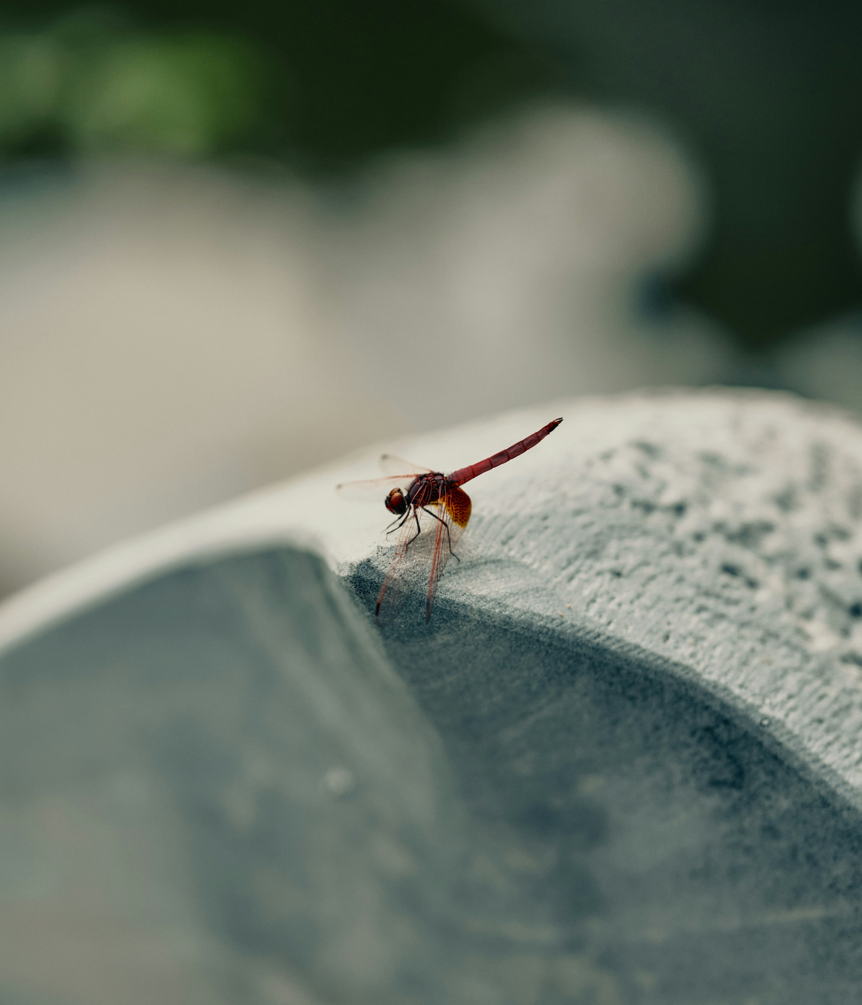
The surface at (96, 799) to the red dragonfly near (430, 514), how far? roughly 12.5 centimeters
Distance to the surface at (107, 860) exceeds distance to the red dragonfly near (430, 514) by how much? Close to 6.4 centimeters.
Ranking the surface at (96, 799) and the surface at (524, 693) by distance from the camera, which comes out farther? The more distant is the surface at (96, 799).
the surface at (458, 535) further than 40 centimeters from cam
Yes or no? no
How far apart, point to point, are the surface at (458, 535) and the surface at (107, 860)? Roughly 13.3 centimeters.
